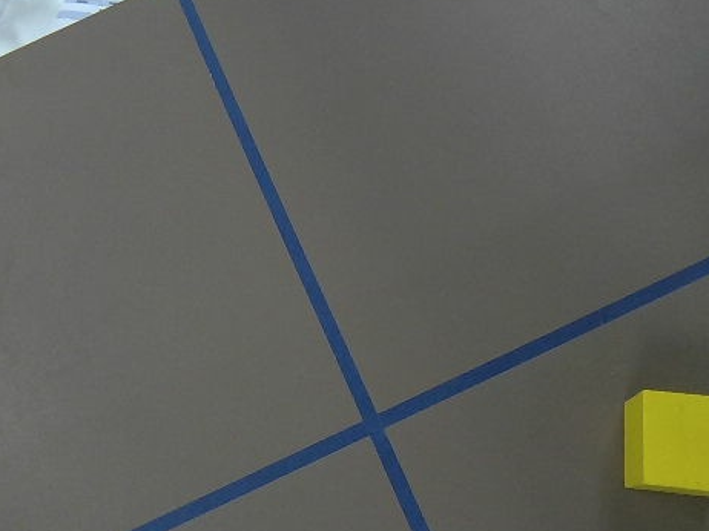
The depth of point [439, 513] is 43.7 cm.
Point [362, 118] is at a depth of 53.0 cm.
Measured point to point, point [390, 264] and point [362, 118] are 11.7 cm apart.
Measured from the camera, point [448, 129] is 51.8 cm away.
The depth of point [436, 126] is 52.0 cm.
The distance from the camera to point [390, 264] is 49.1 cm.
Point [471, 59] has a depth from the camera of 53.4 cm.
